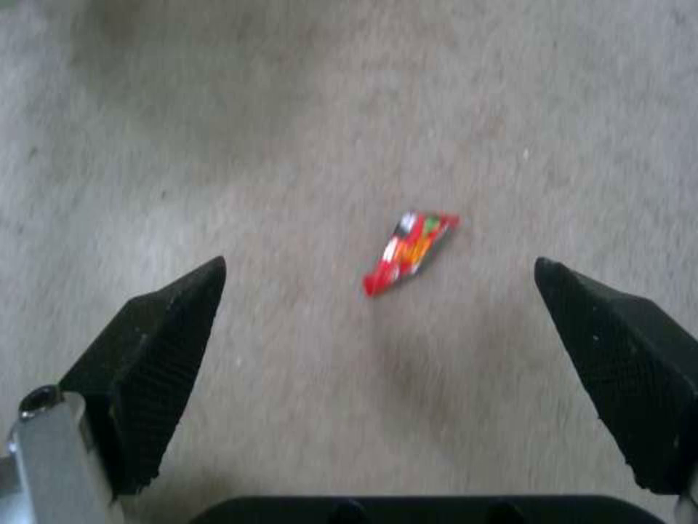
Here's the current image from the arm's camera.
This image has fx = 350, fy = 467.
Operator: Which is nearest the camera out of pixel (22, 68) and pixel (384, 442)?
Robot: Pixel (384, 442) is closest.
Operator: Camera distance of pixel (325, 350), in centimeters?
Robot: Around 25.2 cm.
Operator: Estimate depth: pixel (378, 25). Give it in centimeters.
Robot: Around 30.0 cm.
Operator: How much distance separates the camera from pixel (501, 151), in centimeters?
Robot: It's roughly 26.9 cm from the lens.
Operator: Please determine how far apart pixel (384, 442) and pixel (378, 25) are. Give it in centimeters.
Robot: Around 25.1 cm.
Operator: What is the distance between the camera and pixel (196, 64), in centimeters?
Robot: It's roughly 30.5 cm from the lens.
